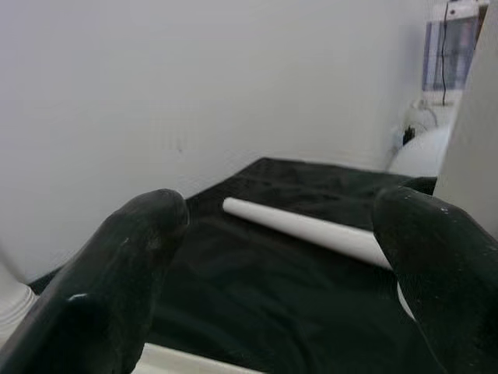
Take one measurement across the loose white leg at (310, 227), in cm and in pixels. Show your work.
Actual span: about 3.5 cm
Opposite edges: (306, 240), (313, 218)
Span in the image = sqrt((313 - 306)^2 + (240 - 218)^2) = 23 px
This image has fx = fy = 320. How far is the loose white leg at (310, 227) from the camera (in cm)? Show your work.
Depth = focal length * actual span / span in the image = 320 * 3.5 / 23 = 48.7 cm
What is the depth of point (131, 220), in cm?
7.4
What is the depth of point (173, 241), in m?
0.088
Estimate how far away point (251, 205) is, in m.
0.599
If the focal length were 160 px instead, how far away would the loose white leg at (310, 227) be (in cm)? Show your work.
Depth = focal length * actual span / span in the image = 160 * 3.5 / 23 = 24.3 cm
